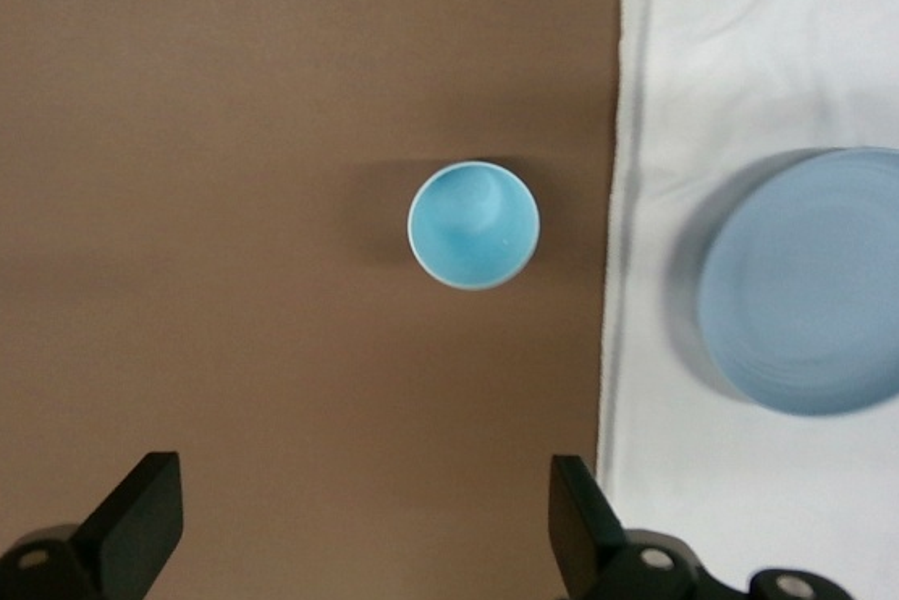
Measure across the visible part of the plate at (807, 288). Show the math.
True span ≈ 18.7 cm
Edge pixels: (806, 160), (806, 414)
Span in the image = 414 - 160 = 254 px
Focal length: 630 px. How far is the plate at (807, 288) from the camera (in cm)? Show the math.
Distance = focal length × true span / span in the image = 630 × 18.7 / 254 = 46.4 cm
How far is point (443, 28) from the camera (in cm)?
41.2
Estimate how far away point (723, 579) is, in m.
0.52
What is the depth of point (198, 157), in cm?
43.7
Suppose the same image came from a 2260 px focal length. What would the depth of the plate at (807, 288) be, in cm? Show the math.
Distance = focal length × true span / span in the image = 2260 × 18.7 / 254 = 166.4 cm
